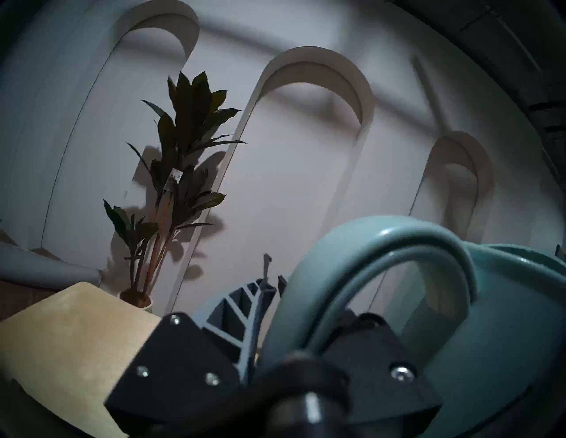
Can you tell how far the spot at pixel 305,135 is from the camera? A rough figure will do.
153 cm
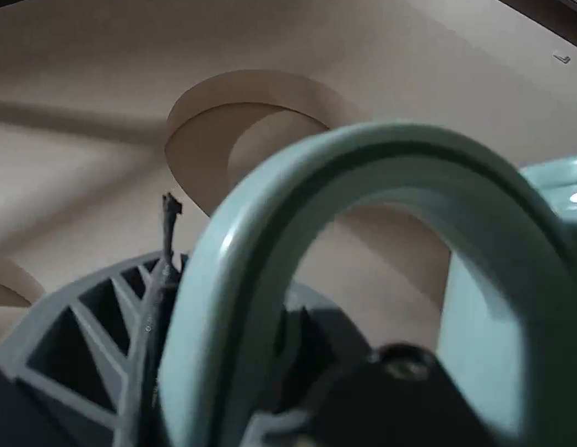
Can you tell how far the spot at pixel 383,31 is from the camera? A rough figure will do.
237 cm
